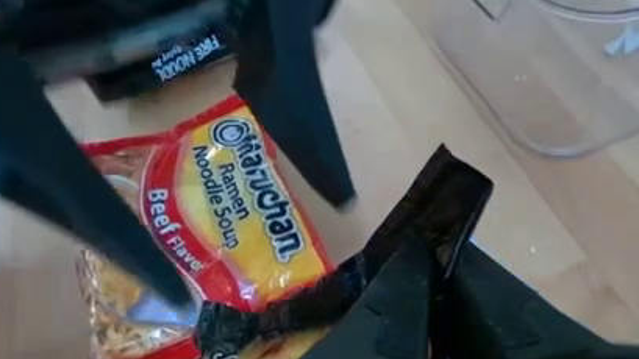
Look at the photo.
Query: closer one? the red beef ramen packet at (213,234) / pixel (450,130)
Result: The red beef ramen packet at (213,234)
